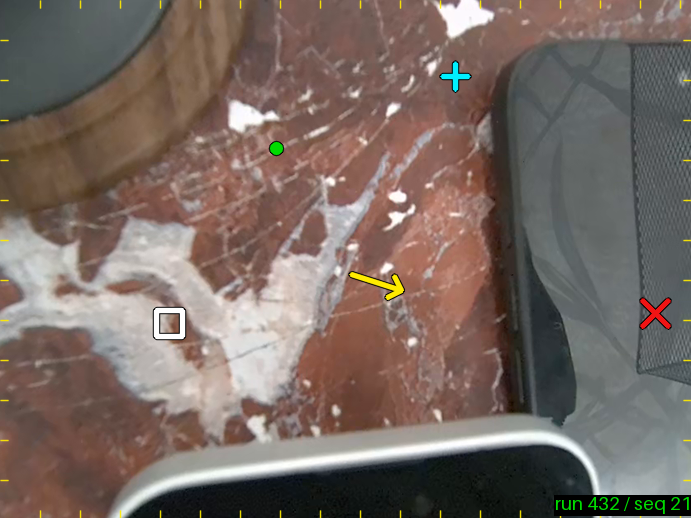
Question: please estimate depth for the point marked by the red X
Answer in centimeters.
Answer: 11.8

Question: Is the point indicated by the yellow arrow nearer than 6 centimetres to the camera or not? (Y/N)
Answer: N

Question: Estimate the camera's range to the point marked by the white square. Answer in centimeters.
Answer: 10.0

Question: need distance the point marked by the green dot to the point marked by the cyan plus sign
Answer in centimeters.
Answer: 4.0

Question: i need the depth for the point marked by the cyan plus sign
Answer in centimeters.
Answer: 11.6

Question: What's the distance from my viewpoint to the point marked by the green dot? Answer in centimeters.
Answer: 10.6

